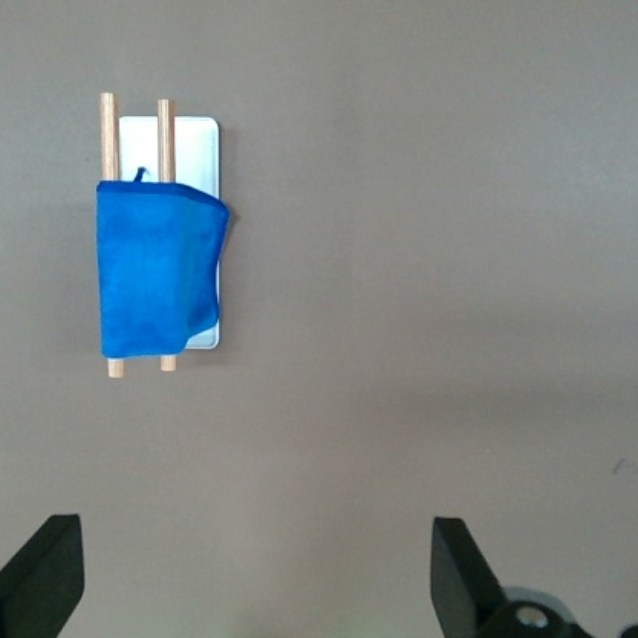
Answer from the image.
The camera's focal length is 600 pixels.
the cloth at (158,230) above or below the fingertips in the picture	above
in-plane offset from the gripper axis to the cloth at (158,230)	left: 0.108 meters, up: 0.117 meters
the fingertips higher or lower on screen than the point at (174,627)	higher
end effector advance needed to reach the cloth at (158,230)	0.363 meters
